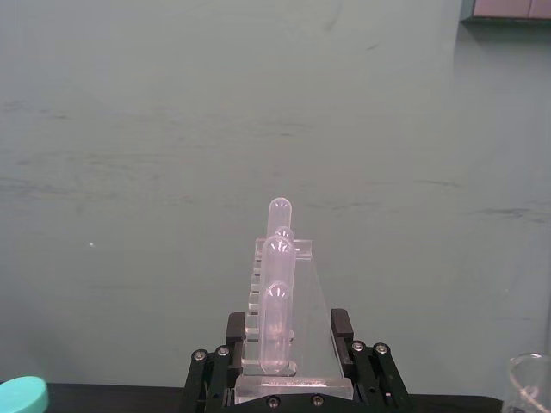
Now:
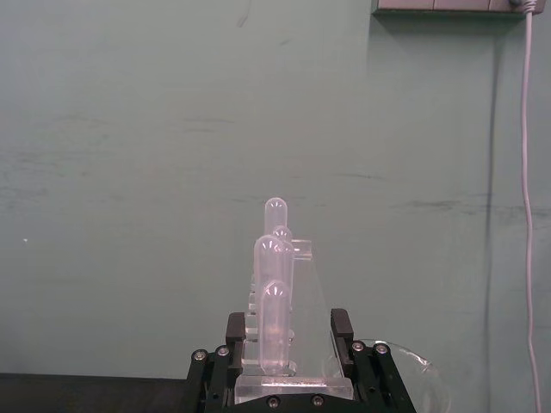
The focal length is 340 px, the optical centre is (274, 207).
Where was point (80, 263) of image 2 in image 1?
[146, 266]
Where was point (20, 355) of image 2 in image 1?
[76, 359]
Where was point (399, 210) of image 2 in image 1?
[472, 217]
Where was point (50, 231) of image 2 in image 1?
[117, 232]
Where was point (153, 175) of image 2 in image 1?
[230, 177]
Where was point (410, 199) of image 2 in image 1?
[483, 206]
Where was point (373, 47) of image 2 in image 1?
[459, 55]
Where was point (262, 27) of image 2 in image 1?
[352, 31]
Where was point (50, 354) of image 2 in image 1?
[107, 358]
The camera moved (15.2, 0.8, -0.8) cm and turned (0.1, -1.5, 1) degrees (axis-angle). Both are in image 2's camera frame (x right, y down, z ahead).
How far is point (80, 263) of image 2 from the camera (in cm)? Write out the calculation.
Match in image 1: (146, 266)
Lens distortion: small
Corrected for the turn = (146, 266) rotated by (-0.1, 1.5, -1) degrees = (157, 268)
Disparity in x = 157 - 80 = 77 px
Pixels from centre = 157 - 274 = -117 px
Depth = (focal length * move right - pixels from centre * move ahead) / disparity = (340 * 15.2 - (-117) * (-0.8)) / 77 = (5168 - 93.6) / 77 = 5074.4 / 77 = 65.9 cm
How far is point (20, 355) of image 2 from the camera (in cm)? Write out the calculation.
Match in image 1: (76, 359)
Lens distortion: small
Corrected for the turn = (76, 359) rotated by (-0.1, 1.5, -1) degrees = (90, 361)
Disparity in x = 90 - 20 = 70 px
Pixels from centre = 90 - 274 = -184 px
Depth = (focal length * move right - pixels from centre * move ahead) / disparity = (340 * 15.2 - (-184) * (-0.8)) / 70 = (5168 - 147.2) / 70 = 5020.8 / 70 = 71.7 cm
